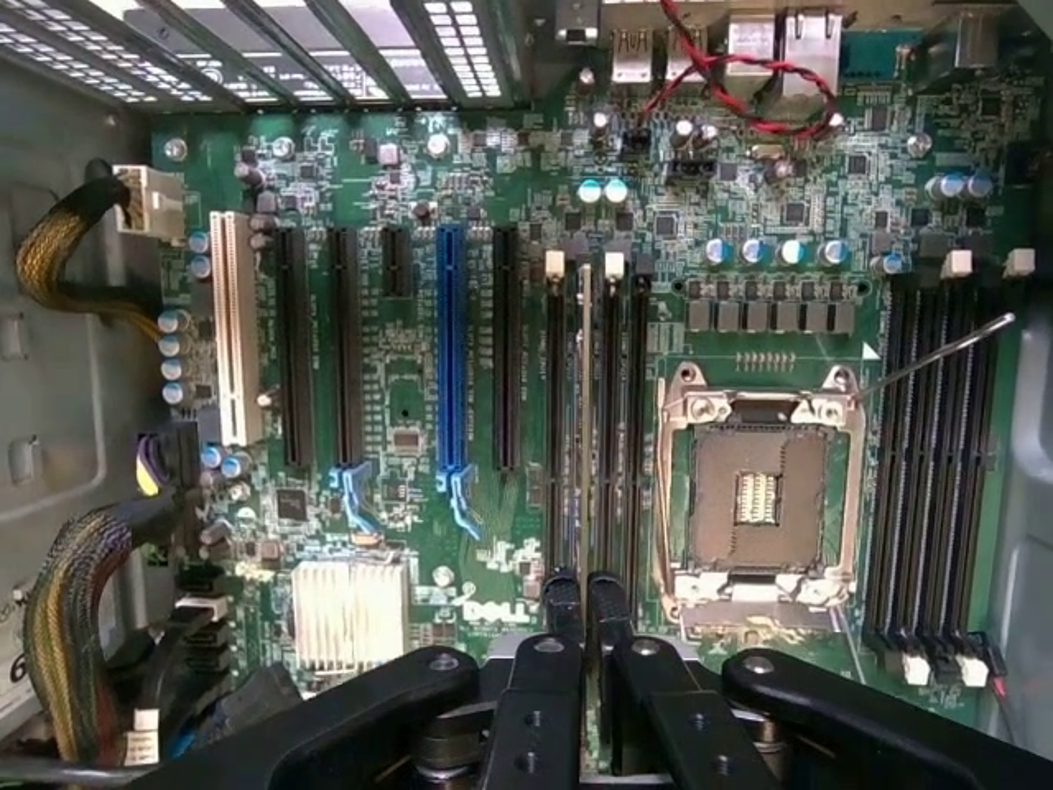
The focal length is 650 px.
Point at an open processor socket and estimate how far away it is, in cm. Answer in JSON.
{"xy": [760, 496], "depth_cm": 24.5}
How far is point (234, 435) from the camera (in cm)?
24.1
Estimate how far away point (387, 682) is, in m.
0.095
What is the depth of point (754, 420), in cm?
24.1
